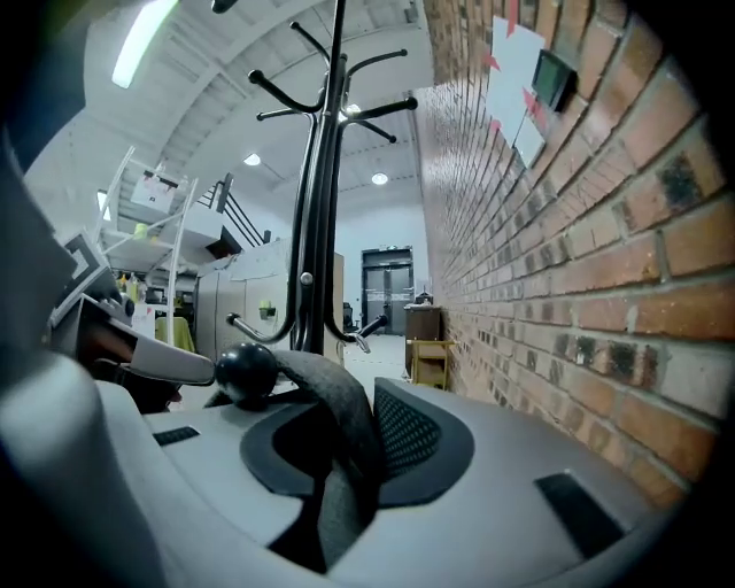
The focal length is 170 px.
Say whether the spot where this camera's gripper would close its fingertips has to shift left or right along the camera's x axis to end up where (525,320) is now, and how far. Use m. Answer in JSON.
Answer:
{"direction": "right", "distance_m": 0.412}

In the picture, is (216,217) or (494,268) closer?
(494,268)

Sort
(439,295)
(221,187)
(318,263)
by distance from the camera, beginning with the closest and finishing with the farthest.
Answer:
1. (318,263)
2. (439,295)
3. (221,187)

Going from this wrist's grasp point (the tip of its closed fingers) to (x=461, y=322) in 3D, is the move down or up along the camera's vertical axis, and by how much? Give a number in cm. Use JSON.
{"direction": "down", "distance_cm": 13.7}

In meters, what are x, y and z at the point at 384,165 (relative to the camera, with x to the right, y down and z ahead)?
(0.504, -3.548, 4.177)

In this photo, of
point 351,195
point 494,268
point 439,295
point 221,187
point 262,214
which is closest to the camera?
point 494,268

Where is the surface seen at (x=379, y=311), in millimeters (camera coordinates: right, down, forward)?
(386, 517, 4904)

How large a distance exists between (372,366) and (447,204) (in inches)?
96.45

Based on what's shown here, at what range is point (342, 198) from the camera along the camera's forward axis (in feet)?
17.859

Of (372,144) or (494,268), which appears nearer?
(494,268)

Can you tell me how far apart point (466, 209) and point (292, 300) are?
0.964 metres

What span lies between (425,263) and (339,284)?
9.818 ft

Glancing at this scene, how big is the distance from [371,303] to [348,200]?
11.469ft

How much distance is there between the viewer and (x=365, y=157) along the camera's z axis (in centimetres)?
398.9

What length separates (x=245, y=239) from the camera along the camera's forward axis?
353.9 cm

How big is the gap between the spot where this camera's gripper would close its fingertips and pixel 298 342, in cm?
7.8

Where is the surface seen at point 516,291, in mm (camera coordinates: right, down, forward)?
(417, -7, 395)

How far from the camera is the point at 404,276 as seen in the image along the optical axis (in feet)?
15.432

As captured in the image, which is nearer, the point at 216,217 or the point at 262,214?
the point at 216,217

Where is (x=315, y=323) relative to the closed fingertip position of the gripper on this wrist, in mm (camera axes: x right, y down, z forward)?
(-41, -25, 53)

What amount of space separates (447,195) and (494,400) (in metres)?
1.379

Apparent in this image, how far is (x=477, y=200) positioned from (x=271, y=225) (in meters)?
5.106

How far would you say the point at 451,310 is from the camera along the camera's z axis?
140.4 centimetres

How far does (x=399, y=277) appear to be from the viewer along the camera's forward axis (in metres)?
4.765

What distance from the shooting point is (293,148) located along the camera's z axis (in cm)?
314.7

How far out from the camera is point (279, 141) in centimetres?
289.1

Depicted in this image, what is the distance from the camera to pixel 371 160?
159.48 inches
